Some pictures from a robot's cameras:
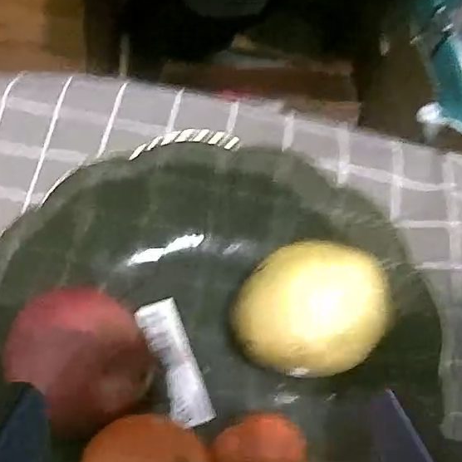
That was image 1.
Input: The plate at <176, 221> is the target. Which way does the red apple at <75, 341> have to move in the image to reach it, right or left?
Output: Right
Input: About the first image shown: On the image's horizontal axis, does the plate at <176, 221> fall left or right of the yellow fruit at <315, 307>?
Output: Left
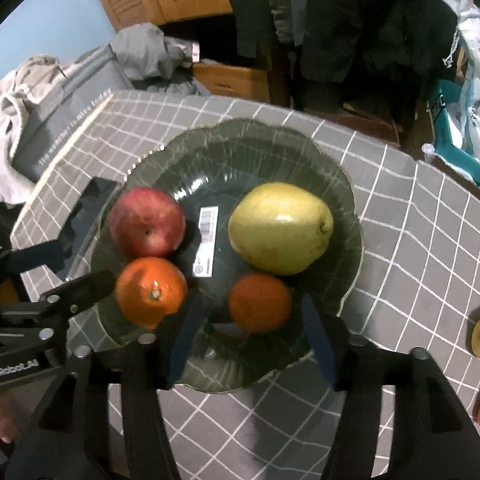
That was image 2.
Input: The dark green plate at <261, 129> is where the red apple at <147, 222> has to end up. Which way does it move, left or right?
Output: Right
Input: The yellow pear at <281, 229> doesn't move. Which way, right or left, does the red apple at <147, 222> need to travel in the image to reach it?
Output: Right
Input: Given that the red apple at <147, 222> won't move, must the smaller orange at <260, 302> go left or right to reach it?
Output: Left
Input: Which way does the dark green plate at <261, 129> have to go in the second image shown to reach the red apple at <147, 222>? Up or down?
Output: Down
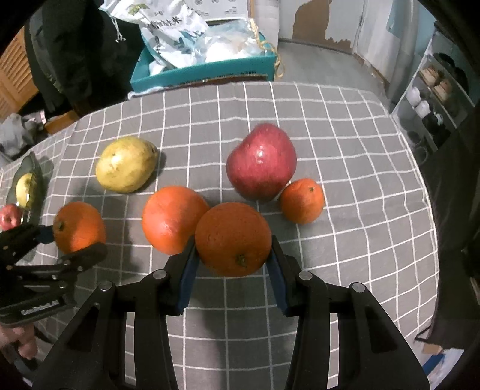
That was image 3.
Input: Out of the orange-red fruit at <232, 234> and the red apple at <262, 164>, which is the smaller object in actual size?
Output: The orange-red fruit
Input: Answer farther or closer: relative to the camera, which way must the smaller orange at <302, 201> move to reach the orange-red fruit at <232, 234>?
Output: Closer
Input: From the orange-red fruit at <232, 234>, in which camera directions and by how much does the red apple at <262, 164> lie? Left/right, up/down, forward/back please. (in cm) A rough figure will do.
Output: 3 cm right, 5 cm up, 6 cm forward
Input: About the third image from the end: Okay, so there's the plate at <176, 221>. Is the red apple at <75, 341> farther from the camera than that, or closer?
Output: Closer
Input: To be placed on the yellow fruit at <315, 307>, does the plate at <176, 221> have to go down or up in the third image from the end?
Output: Down
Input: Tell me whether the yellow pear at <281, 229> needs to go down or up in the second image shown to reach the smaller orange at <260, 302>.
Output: Down
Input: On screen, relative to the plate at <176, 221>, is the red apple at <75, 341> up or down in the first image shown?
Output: Down
